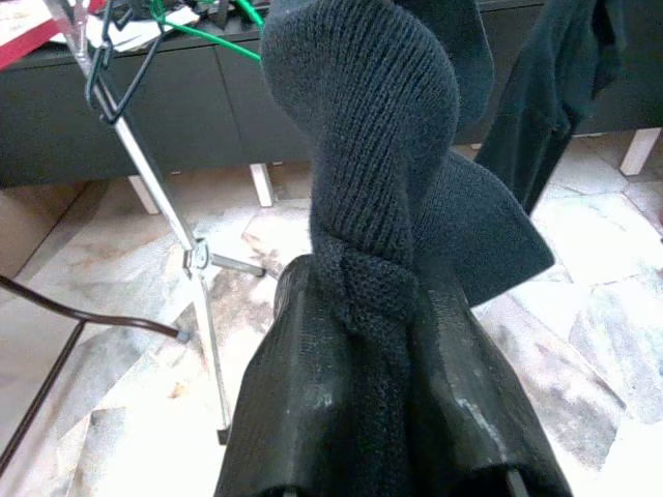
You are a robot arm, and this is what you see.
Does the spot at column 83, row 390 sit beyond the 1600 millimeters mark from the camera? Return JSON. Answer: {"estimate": false}
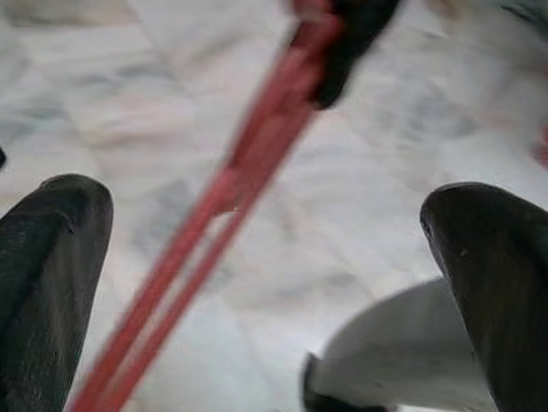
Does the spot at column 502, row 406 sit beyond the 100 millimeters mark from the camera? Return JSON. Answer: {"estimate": false}
